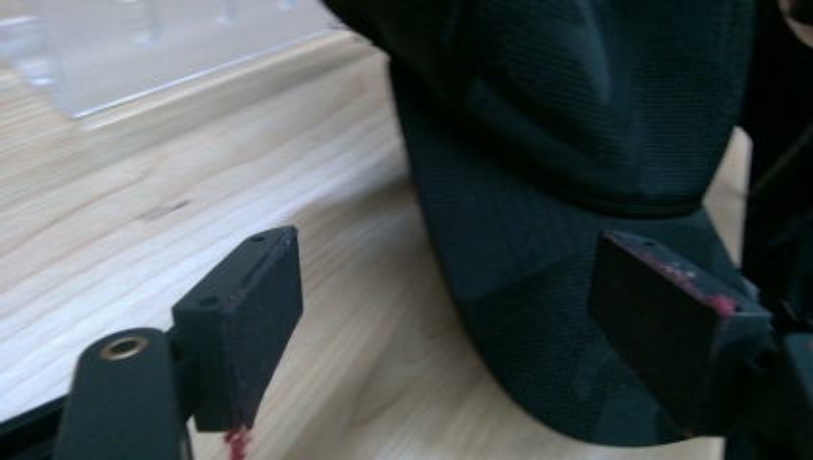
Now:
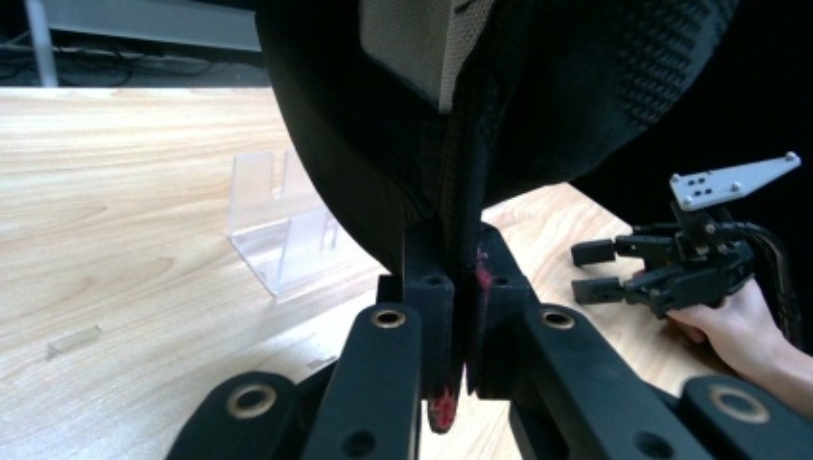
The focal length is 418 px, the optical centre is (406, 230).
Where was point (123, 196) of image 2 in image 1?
out of view
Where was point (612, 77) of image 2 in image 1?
moved
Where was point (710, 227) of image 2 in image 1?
out of view
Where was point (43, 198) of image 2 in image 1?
out of view
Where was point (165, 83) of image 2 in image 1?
out of view
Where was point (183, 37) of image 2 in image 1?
out of view
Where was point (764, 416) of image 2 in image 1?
on the gripper
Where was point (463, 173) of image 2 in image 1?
moved
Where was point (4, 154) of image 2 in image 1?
out of view
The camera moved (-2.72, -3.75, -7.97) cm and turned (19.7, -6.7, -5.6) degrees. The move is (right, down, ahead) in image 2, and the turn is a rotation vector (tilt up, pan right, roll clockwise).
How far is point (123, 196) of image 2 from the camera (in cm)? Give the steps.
Match in image 1: out of view, so can't triangulate
Estimated depth ≈ 29.8 cm
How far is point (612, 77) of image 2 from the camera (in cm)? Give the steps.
Match in image 1: it moved, so can't triangulate
Estimated depth ≈ 6.8 cm
